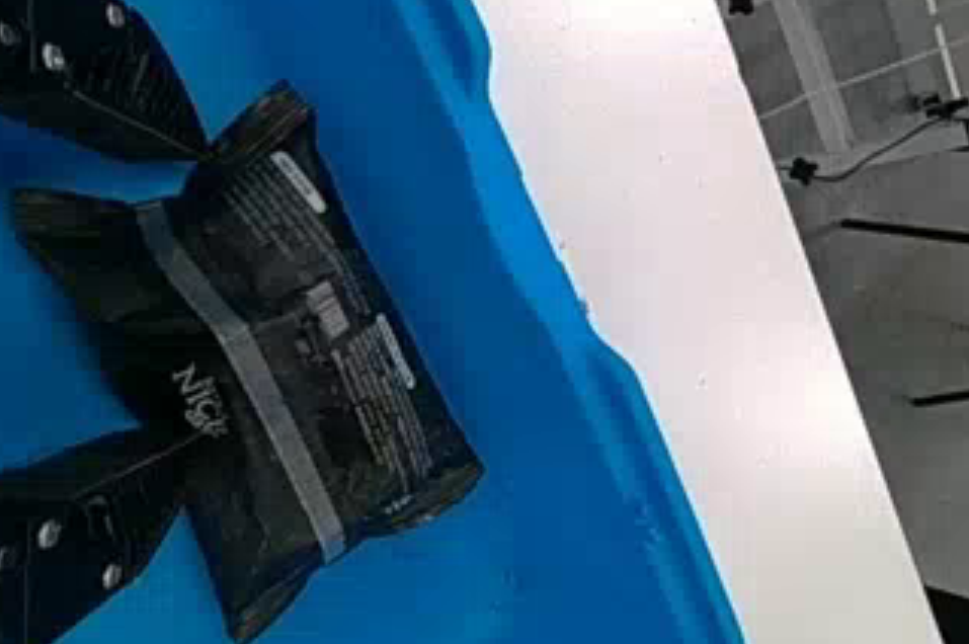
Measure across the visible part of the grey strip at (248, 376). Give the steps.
True size: about 11.0 cm
Edges: (151, 205), (345, 546)
Size in the image = sqrt((345 - 151)^2 + (546 - 205)^2) = 392 px
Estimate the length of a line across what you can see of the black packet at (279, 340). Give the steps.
True size: about 7.6 cm
Edges: (138, 415), (380, 287)
Size in the image = sqrt((380 - 138)^2 + (415 - 287)^2) = 274 px
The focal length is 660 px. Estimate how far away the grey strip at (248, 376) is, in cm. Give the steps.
Depth = focal length * true size / size in the image = 660 * 11.0 / 392 = 18.5 cm
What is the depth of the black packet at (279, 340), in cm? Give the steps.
Depth = focal length * true size / size in the image = 660 * 7.6 / 274 = 18.3 cm
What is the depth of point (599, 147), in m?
0.268
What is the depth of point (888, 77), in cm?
168.0
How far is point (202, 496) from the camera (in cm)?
18.5
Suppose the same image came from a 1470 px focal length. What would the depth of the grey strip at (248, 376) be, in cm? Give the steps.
Depth = focal length * true size / size in the image = 1470 * 11.0 / 392 = 41.2 cm
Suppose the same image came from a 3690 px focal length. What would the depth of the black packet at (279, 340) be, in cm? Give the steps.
Depth = focal length * true size / size in the image = 3690 * 7.6 / 274 = 102.4 cm
